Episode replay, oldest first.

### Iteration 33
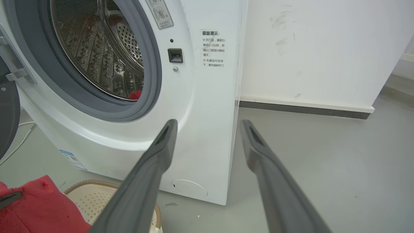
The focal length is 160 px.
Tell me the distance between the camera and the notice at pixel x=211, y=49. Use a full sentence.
Seen from the camera, the notice at pixel x=211, y=49 lies at a depth of 0.217 m.

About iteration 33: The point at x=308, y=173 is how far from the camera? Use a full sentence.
Measured from the camera, the point at x=308, y=173 is 0.603 m away.


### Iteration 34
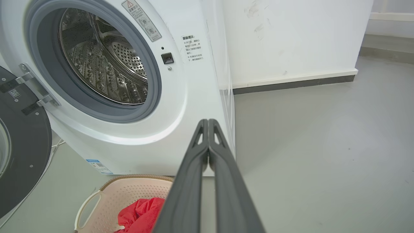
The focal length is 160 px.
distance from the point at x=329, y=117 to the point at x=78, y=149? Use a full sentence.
The segment joining the point at x=329, y=117 and the point at x=78, y=149 has a length of 1.101 m.

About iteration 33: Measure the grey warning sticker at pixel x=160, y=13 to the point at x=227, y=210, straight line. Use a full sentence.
The 3D distance between the grey warning sticker at pixel x=160, y=13 and the point at x=227, y=210 comes to 0.561 m.

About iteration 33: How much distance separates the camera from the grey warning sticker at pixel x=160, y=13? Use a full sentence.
The z-distance from the camera to the grey warning sticker at pixel x=160, y=13 is 0.223 m.

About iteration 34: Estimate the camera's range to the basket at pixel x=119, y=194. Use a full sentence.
The basket at pixel x=119, y=194 lies at roughly 0.564 m from the camera.

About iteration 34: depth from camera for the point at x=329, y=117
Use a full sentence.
From where the picture was taken, the point at x=329, y=117 is about 0.735 m away.

